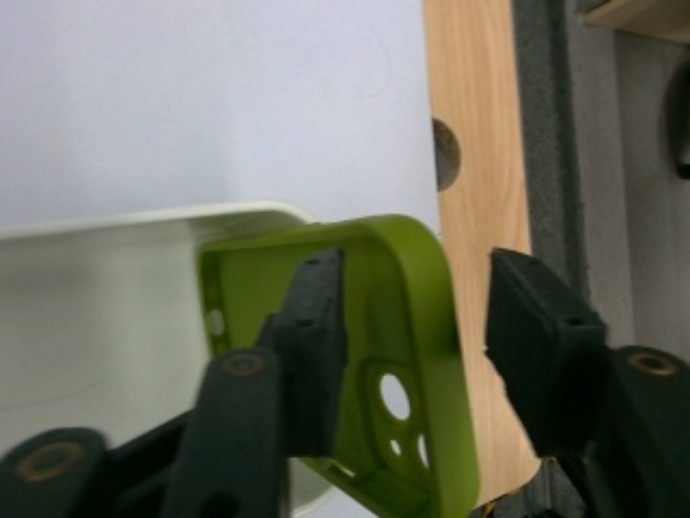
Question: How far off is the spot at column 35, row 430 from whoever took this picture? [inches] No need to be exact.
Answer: 8 in

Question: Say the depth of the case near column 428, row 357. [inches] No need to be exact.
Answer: 4 in

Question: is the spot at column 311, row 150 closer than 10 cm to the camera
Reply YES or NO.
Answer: NO

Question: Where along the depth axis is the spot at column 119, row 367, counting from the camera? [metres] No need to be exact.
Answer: 0.21 m

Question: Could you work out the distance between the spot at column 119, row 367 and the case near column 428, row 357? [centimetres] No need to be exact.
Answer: 16 cm

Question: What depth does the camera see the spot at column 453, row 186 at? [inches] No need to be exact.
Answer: 12 in

